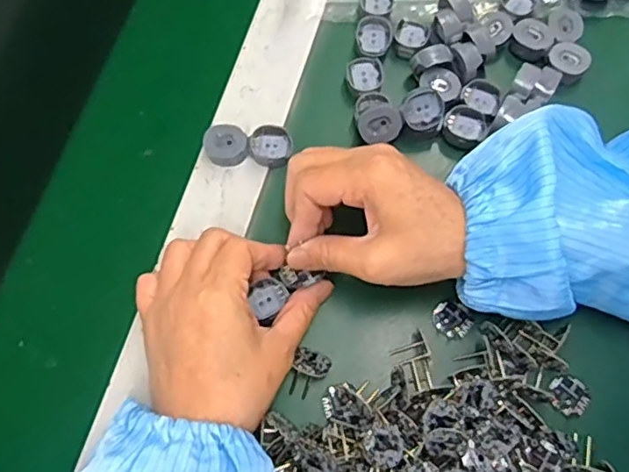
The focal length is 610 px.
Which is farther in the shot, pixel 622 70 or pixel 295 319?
pixel 622 70

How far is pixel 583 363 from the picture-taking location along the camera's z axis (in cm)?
36.9

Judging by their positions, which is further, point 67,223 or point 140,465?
point 67,223

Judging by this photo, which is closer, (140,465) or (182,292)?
(140,465)

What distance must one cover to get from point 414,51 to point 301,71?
8.2 centimetres

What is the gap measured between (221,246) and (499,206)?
157 mm

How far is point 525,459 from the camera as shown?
337mm

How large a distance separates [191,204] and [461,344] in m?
0.197

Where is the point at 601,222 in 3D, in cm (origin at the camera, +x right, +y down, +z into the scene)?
(16.1, -0.8, 33.9)

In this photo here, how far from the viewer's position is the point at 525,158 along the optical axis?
1.060 ft

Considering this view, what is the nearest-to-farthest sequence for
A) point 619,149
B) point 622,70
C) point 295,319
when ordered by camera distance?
point 295,319 < point 619,149 < point 622,70

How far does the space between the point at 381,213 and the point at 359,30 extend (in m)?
0.174

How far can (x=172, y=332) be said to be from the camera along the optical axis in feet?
1.087

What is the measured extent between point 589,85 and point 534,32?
2.32 inches

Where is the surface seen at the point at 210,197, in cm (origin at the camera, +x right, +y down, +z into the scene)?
(-7.0, -2.5, 41.2)

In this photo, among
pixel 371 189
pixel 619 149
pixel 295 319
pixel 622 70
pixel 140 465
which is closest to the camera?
pixel 140 465

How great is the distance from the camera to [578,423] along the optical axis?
358 mm

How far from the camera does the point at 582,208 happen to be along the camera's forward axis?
0.344 meters

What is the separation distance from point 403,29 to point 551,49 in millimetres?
106

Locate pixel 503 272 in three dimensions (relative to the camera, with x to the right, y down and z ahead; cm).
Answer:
(10.0, 1.9, 32.1)

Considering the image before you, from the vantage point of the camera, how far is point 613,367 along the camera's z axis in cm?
37.1

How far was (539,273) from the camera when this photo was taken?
1.028ft

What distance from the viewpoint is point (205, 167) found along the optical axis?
41.7 cm
